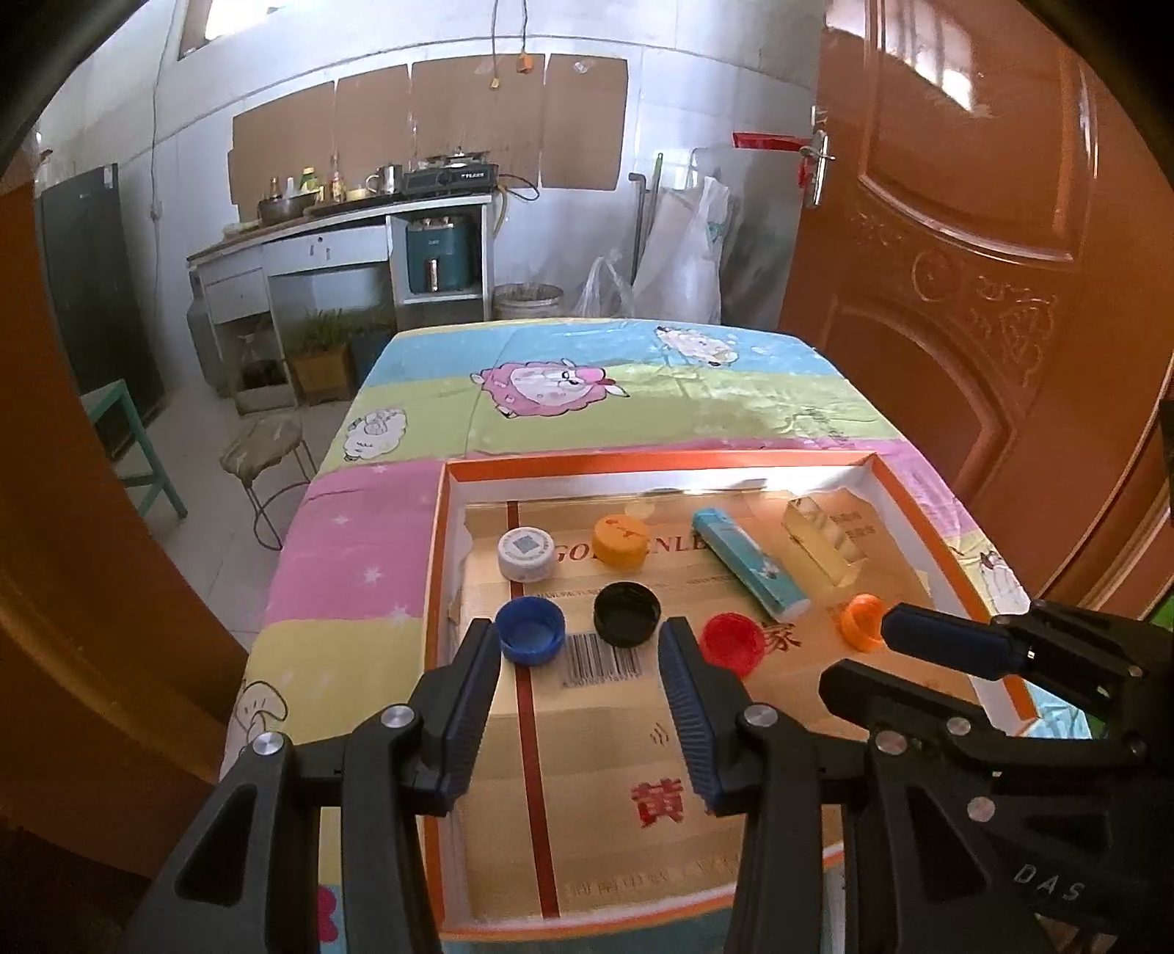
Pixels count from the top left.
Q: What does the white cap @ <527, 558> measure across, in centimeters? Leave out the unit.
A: 2.9
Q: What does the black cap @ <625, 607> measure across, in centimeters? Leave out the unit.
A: 3.0
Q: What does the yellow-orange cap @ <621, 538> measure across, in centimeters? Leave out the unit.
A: 2.9
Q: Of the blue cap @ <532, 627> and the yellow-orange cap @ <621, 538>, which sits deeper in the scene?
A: yellow-orange cap
